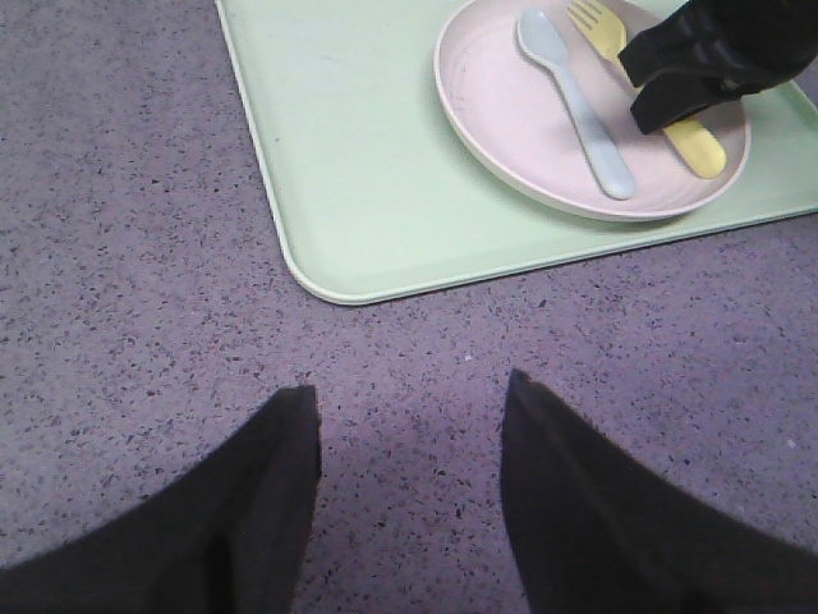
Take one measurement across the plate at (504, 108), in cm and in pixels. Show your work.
True span ≈ 18.9 cm
Opposite edges: (439, 37), (716, 196)
Apparent span = √((716 − 439)² + (196 − 37)²) = 319 px
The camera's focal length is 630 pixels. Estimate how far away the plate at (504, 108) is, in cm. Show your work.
Distance = focal length × true span / apparent span = 630 × 18.9 / 319 = 37.3 cm
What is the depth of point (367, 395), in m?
0.290
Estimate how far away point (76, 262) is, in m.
0.301
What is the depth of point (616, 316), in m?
0.334
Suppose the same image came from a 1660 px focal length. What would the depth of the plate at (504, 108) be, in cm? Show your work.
Distance = focal length × true span / apparent span = 1660 × 18.9 / 319 = 98.4 cm
